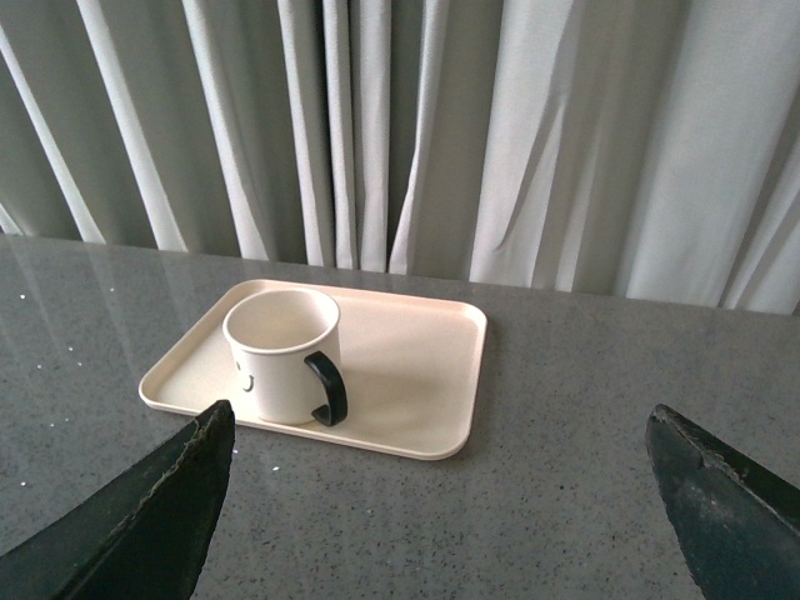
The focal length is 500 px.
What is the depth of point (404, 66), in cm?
52.2
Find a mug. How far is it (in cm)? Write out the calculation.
Pixel: (281, 331)
Endpoints: (278, 290), (289, 424)
Apparent size = sqrt((289 - 278)^2 + (424 - 290)^2) = 134 px
True size: about 11.9 cm
Distance = focal length * true size / apparent size = 500 * 11.9 / 134 = 44.4 cm
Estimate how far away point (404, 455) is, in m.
0.40
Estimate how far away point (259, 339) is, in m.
0.45
